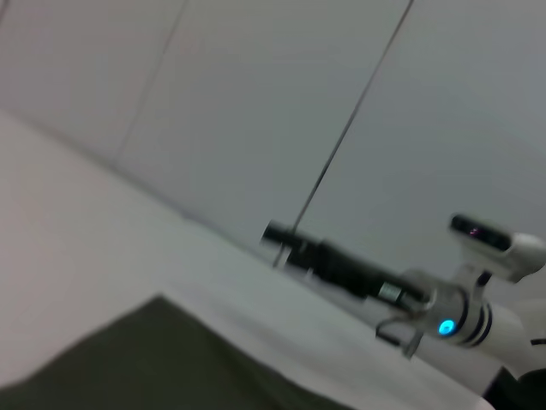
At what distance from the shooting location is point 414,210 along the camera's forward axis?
0.811 meters

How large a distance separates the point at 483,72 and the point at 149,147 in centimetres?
57.2

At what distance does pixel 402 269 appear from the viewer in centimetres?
82.1

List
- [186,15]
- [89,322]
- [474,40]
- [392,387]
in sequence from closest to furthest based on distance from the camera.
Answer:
1. [89,322]
2. [392,387]
3. [474,40]
4. [186,15]

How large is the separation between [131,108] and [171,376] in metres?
0.651

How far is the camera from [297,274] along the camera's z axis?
2.875ft

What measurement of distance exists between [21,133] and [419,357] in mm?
792

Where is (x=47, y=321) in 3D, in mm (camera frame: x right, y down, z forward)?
(-183, 95, 425)

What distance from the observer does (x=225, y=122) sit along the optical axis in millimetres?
909

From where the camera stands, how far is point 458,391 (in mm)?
744

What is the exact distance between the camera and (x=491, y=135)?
0.773 m

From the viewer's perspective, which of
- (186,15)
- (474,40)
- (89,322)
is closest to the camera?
(89,322)

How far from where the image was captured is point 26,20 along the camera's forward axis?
1035 millimetres

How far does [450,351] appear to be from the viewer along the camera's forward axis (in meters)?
0.805

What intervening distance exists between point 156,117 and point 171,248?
311 millimetres

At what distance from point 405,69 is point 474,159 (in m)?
0.173

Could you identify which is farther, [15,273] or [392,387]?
[392,387]

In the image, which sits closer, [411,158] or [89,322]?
[89,322]

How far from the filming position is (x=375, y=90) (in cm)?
82.3

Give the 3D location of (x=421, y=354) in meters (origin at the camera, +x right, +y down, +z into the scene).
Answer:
(0.229, 0.232, 0.815)

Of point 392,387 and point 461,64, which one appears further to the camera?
point 461,64

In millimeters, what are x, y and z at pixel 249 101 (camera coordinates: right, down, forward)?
(-41, -177, 893)

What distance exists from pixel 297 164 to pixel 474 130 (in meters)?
0.275
